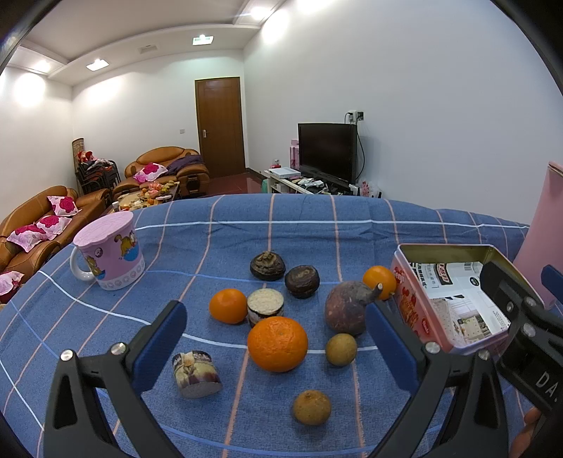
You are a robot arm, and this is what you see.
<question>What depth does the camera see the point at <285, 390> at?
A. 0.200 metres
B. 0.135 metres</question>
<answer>B</answer>
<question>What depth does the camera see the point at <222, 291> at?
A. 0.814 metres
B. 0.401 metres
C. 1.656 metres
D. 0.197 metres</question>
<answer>D</answer>
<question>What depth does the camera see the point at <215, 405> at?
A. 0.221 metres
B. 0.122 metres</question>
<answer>B</answer>
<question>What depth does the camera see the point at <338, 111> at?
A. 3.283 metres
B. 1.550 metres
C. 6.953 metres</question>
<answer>B</answer>
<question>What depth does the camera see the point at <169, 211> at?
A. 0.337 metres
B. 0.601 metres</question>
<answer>A</answer>
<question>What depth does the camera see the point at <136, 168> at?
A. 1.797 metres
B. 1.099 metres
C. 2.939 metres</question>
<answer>C</answer>
